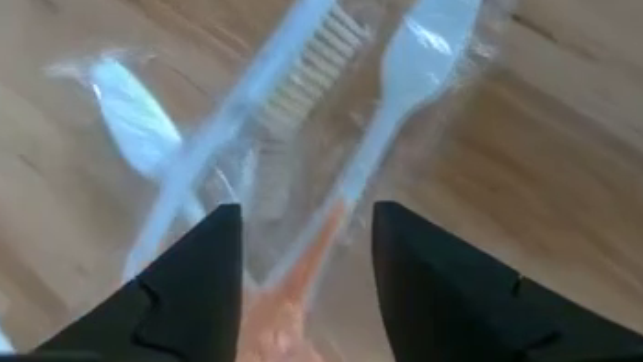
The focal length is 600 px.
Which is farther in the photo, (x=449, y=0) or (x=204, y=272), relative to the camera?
(x=449, y=0)

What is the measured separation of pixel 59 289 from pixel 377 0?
0.11 meters

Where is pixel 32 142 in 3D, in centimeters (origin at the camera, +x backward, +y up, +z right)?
(-15.6, 1.0, -8.0)

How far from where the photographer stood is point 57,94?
15.3 centimetres

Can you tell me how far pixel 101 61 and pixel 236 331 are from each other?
0.302 ft

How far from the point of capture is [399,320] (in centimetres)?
9.2

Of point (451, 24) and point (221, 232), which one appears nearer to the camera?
point (221, 232)

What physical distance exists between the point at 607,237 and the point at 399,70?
57mm

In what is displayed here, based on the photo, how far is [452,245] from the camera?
0.09 m

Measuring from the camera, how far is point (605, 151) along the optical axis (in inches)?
5.30

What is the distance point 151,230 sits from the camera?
5.98 inches

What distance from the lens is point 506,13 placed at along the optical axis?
5.28 inches

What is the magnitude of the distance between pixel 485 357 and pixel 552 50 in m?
0.09

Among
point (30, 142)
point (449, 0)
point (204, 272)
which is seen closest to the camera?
point (204, 272)

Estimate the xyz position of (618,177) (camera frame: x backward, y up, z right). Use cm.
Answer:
(-13.5, 0.1, 6.3)

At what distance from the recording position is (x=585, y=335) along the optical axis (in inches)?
2.54

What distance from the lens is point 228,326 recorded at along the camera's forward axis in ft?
0.28

